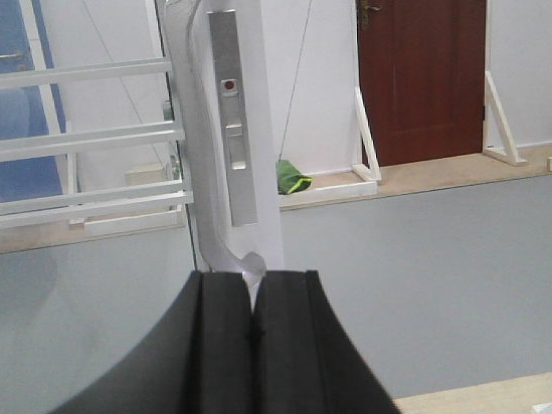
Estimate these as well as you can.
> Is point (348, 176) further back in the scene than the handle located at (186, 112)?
Yes.
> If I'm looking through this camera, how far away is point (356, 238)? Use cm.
Approximately 242.1 centimetres.
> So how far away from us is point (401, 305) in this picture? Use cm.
Roughly 183.8 centimetres from the viewpoint.
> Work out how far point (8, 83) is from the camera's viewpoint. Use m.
Around 0.585 metres.
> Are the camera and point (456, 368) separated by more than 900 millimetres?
Yes.
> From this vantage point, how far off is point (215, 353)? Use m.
About 0.088 metres.
